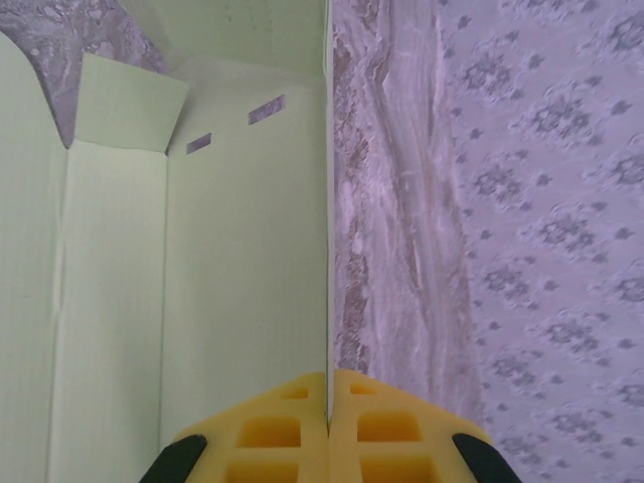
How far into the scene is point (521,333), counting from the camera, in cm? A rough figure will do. 46
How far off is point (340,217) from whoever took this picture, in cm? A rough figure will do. 29
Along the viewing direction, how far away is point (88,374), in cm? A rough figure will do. 16
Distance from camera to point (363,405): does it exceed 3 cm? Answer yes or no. yes
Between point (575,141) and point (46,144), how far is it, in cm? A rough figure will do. 42
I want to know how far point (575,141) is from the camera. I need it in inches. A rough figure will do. 15
